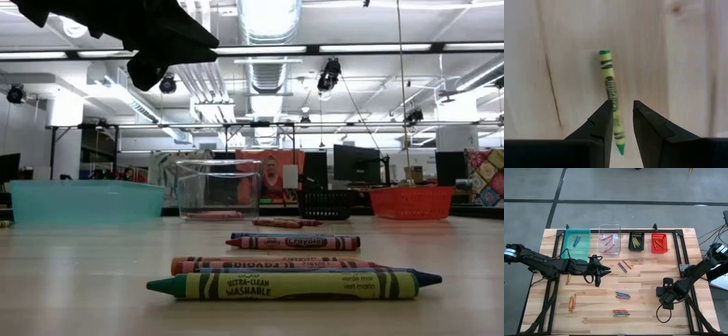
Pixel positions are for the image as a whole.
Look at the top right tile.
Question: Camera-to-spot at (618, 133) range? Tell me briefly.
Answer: The depth of the spot at (618, 133) is 5.1 inches.

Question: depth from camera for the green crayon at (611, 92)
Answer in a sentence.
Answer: As far as I can tell, the green crayon at (611, 92) is 4.7 inches from the camera.

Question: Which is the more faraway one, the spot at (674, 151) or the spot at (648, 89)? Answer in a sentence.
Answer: Ranking the spot at (674, 151) and the spot at (648, 89) by depth, the farther comes out as the spot at (648, 89).

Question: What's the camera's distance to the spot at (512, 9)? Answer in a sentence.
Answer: As far as I can tell, the spot at (512, 9) is 4.2 inches from the camera.

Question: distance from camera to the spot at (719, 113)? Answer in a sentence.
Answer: From the viewpoint of this photo, the spot at (719, 113) is 5.4 inches away.

